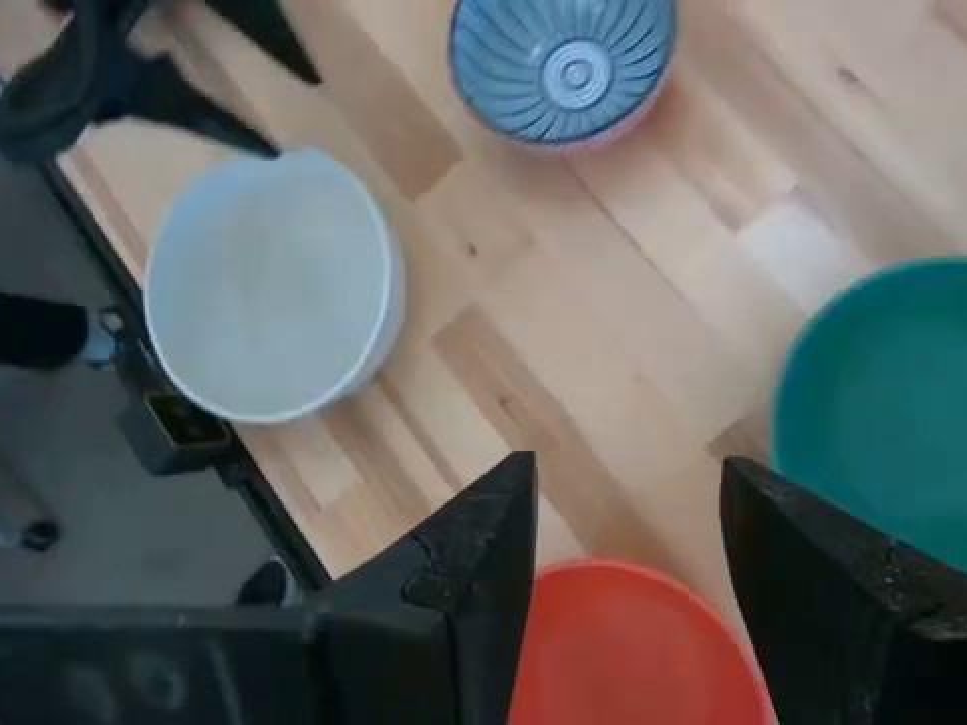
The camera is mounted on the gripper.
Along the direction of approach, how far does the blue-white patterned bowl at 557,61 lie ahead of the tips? approximately 31.5 cm
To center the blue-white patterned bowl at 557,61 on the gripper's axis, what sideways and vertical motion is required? 1.8 cm left and 8.9 cm up
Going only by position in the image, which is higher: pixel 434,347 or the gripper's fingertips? pixel 434,347
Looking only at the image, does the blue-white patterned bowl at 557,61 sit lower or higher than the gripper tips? higher
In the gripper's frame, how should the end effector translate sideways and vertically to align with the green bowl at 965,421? 18.7 cm right and 8.3 cm down
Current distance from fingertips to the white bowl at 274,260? approximately 35.2 cm
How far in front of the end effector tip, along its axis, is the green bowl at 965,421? approximately 19.7 cm
